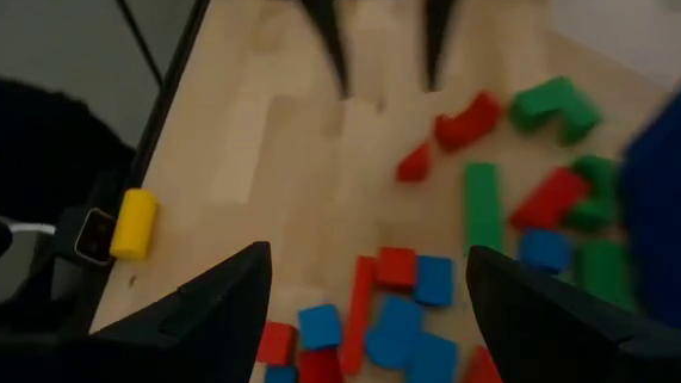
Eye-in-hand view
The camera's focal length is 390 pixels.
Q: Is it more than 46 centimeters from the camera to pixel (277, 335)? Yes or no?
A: No
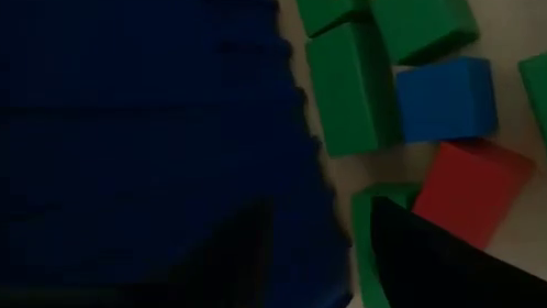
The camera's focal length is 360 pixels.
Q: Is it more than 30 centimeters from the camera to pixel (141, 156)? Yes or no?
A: No
